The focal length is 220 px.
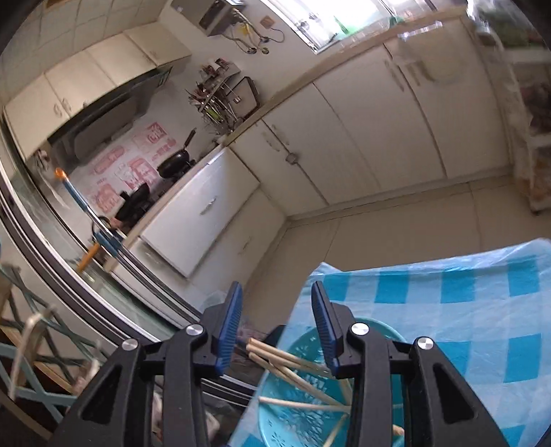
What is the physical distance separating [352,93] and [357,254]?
2.457ft

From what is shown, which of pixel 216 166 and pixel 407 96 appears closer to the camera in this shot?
pixel 407 96

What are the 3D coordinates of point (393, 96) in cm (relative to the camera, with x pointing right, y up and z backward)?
(47.9, 52.8, -70.2)

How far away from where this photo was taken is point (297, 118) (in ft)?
3.314

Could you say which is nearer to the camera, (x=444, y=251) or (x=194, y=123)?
(x=444, y=251)

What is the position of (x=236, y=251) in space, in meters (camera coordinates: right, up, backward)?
(-0.233, -0.169, -1.311)

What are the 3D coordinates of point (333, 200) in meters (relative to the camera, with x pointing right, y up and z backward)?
(0.350, 0.145, -1.312)

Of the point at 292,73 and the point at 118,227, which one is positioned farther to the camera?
the point at 292,73

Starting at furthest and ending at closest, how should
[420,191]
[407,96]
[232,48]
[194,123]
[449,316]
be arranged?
[194,123] > [232,48] > [420,191] > [407,96] > [449,316]

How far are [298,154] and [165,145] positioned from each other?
46.48 inches

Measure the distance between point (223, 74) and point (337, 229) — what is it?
4.668ft

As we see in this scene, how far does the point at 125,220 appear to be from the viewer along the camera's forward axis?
1142 mm

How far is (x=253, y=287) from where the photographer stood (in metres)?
1.381

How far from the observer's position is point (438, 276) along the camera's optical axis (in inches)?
10.16

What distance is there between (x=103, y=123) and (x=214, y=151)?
0.876m

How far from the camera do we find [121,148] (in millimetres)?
1366

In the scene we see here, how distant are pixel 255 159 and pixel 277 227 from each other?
50.8 centimetres

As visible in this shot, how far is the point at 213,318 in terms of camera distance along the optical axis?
90mm

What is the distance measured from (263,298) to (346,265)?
530 millimetres

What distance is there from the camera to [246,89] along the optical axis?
4.823ft

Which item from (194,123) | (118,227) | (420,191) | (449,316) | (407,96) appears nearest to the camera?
(449,316)

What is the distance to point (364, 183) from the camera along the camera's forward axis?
43.93 inches

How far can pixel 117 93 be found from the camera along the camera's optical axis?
95.9cm
